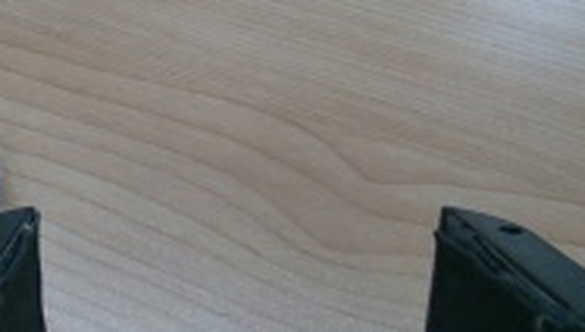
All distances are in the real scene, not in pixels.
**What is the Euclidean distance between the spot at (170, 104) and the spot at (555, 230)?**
11.1 centimetres

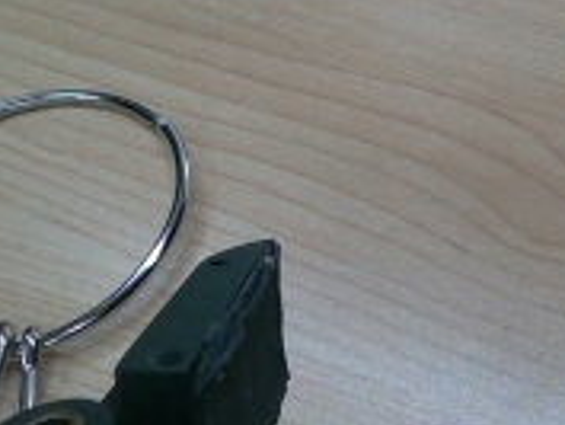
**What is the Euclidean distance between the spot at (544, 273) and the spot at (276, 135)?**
8.4 centimetres

